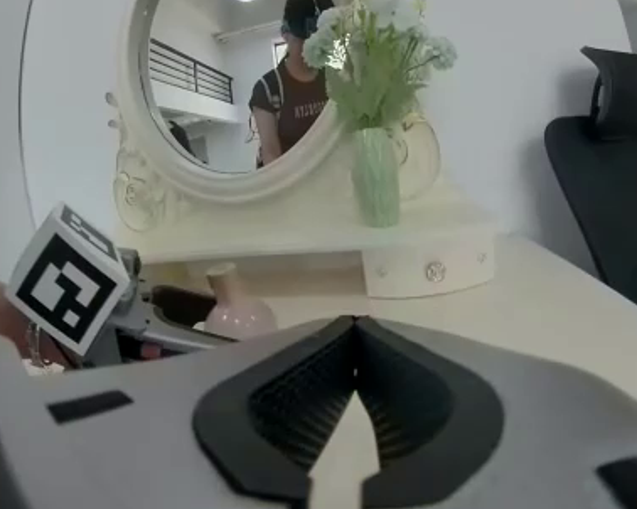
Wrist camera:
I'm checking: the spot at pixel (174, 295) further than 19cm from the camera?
Yes.
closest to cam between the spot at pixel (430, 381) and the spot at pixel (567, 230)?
The spot at pixel (430, 381).
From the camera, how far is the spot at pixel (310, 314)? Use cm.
Roughly 34.1cm.
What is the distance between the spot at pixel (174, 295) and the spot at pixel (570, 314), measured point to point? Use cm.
Roughly 41.7cm.
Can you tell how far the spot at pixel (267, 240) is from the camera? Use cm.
Roughly 38.1cm.
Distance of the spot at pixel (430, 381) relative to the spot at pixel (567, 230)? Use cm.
Roughly 57.5cm.
